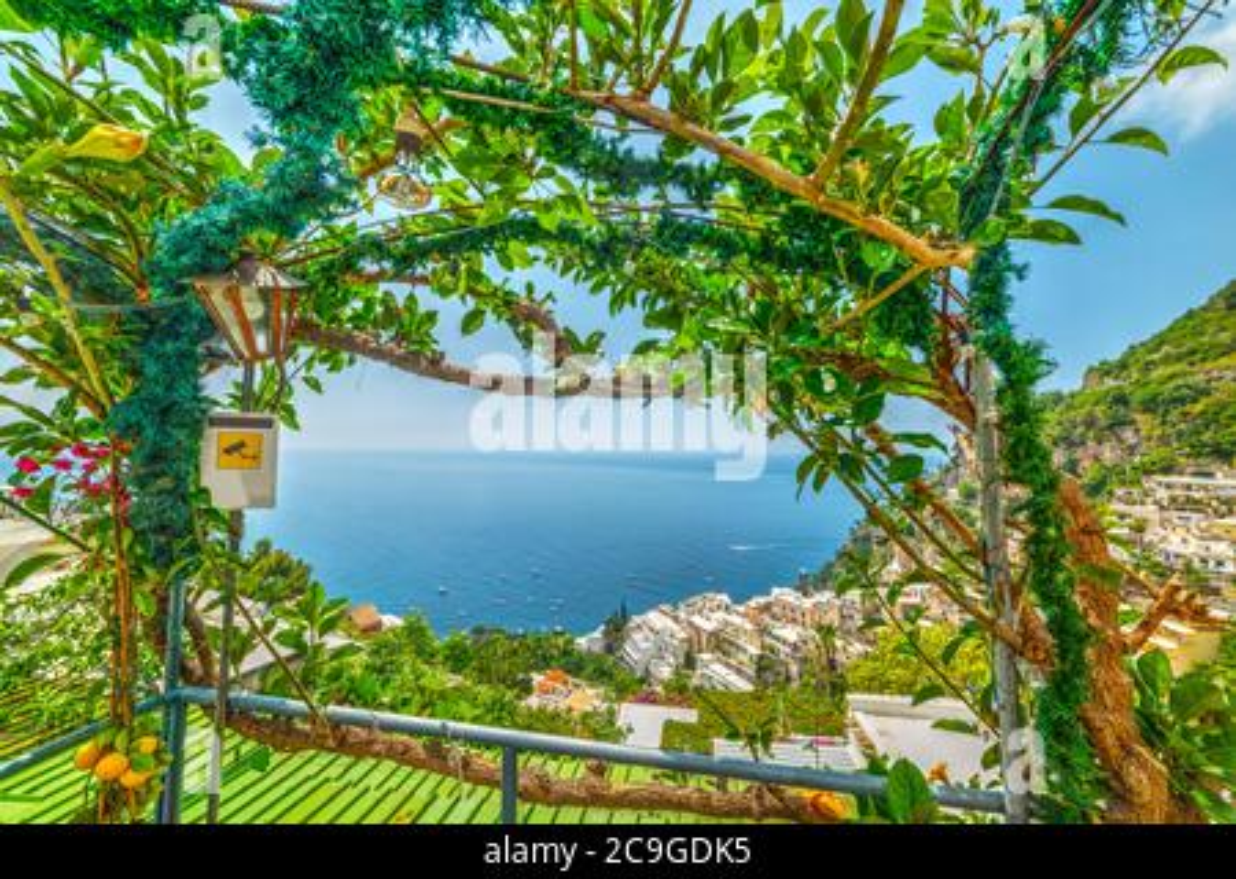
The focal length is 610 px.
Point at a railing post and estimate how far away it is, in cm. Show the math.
Location: (174, 707)
Endpoints: (171, 822), (177, 578)
Apparent span = √((177 − 171)² + (822 − 578)²) = 244 px
Real span ≈ 60.0 cm
Distance from the camera = focal length × real span / apparent span = 610 × 60.0 / 244 = 150.0 cm
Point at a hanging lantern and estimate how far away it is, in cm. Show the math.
Location: (251, 309)
Endpoints: (223, 273), (284, 352)
Apparent span = √((284 − 223)² + (352 − 273)²) = 100 px
Real span ≈ 20.8 cm
Distance from the camera = focal length × real span / apparent span = 610 × 20.8 / 100 = 126.9 cm
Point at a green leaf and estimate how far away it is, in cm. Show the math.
Location: (1086, 207)
Endpoints: (1053, 201), (1122, 215)
Apparent span = √((1122 − 1053)² + (215 − 201)²) = 70 px
Real span ≈ 12.3 cm
Distance from the camera = focal length × real span / apparent span = 610 × 12.3 / 70 = 107.2 cm
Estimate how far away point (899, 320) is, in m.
1.211
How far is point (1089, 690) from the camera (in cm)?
107.5
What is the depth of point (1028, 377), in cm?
108.1
